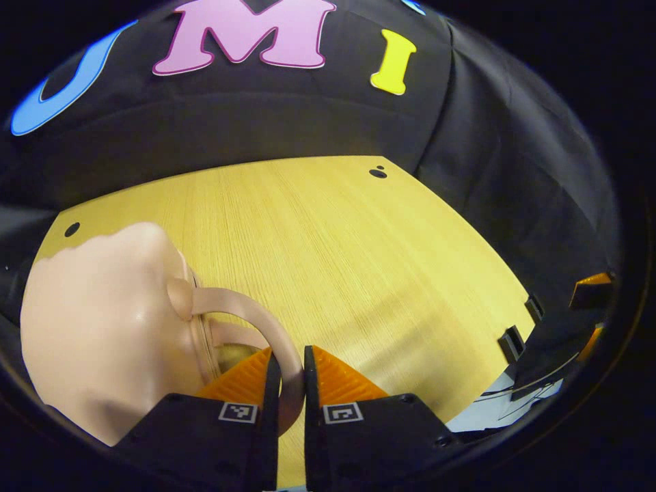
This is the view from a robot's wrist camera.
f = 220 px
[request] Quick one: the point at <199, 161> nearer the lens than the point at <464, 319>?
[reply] Nope
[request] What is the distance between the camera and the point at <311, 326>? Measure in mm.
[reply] 266 millimeters
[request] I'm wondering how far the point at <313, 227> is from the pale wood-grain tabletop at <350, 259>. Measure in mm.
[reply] 97 millimeters
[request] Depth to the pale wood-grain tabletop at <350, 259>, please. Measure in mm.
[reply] 368 millimeters
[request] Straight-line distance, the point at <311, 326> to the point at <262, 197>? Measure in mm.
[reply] 316 millimeters
